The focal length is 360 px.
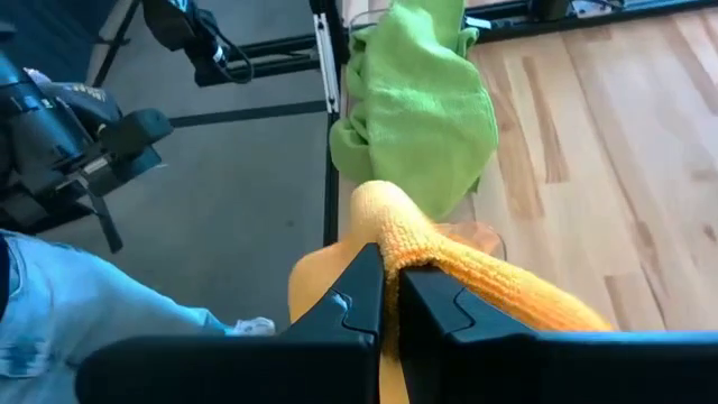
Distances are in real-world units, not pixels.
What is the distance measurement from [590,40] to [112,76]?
106.26 inches

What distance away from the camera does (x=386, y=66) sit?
454 mm

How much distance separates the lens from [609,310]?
406 millimetres

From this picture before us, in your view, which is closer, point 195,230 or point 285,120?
point 195,230

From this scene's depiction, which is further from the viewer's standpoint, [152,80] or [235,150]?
[152,80]

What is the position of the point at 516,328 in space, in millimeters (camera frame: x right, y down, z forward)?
(27, 21, 61)

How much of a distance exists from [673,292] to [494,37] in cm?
45.4

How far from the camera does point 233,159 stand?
72.02 inches

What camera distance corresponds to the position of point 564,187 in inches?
18.94

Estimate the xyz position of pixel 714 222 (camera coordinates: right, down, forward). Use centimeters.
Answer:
(42.2, 2.7, 42.7)

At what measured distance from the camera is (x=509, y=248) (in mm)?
458

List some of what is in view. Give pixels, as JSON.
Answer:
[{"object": "orange towel", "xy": [387, 230]}]

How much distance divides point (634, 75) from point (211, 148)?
1794 mm

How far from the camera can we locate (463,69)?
441 millimetres

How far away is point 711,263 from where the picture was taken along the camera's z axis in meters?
0.41

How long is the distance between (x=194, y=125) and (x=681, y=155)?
205.0 cm

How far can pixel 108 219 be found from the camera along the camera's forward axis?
180.9 centimetres

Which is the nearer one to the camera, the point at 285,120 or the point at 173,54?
the point at 285,120
